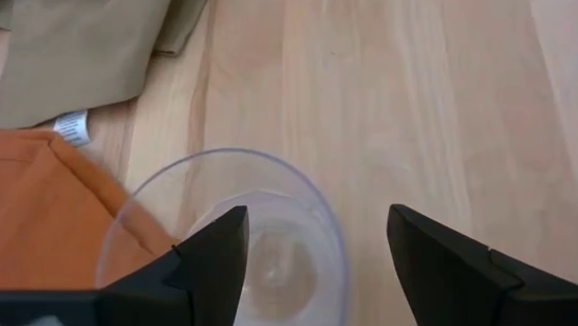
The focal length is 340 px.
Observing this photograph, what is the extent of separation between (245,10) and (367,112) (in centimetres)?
10.9

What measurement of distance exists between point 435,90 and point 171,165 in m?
0.153

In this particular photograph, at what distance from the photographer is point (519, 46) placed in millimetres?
182

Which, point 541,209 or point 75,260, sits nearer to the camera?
point 541,209

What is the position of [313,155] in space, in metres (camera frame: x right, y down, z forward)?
(0.013, -0.004, 0.184)

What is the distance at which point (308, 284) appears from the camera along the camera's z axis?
16.5 centimetres

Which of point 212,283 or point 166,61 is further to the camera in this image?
point 166,61

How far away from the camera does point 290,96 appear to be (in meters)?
0.197

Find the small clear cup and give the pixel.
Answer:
(285, 269)

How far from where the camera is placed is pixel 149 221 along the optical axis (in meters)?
0.187

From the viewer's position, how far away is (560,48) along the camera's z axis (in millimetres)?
177

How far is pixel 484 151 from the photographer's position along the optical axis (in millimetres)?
168

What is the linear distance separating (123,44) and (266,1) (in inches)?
3.74

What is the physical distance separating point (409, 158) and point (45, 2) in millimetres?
276

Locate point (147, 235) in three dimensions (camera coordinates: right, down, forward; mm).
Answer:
(-77, 39, 183)

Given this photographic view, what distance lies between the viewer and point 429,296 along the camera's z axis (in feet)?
0.265

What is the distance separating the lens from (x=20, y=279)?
0.585ft

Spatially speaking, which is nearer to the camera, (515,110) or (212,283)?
(212,283)
